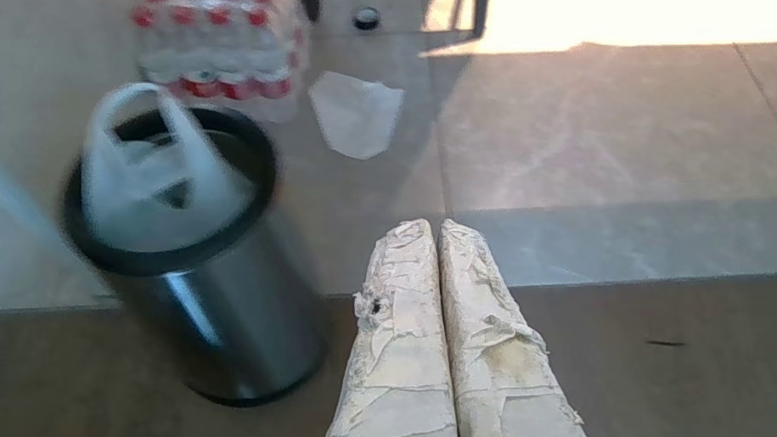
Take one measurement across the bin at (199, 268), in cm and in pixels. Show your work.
True span ≈ 17.7 cm
Opposite edges: (122, 301), (291, 229)
Span in pixels = √((291 - 122)² + (301 - 229)²) = 184 px
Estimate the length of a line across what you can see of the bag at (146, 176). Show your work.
True span ≈ 13.9 cm
Opposite edges: (89, 226), (201, 130)
Span in pixels = √((201 - 89)² + (226 - 130)²) = 148 px
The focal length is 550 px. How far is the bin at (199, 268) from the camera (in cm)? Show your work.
Depth = focal length · true span / span in pixels = 550 · 17.7 / 184 = 52.9 cm
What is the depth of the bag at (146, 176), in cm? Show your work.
Depth = focal length · true span / span in pixels = 550 · 13.9 / 148 = 51.7 cm
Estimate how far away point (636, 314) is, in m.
0.814
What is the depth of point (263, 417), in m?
0.741
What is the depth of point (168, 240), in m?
0.546
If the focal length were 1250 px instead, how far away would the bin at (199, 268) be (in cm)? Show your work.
Depth = focal length · true span / span in pixels = 1250 · 17.7 / 184 = 120.2 cm
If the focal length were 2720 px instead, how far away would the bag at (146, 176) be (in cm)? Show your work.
Depth = focal length · true span / span in pixels = 2720 · 13.9 / 148 = 255.5 cm
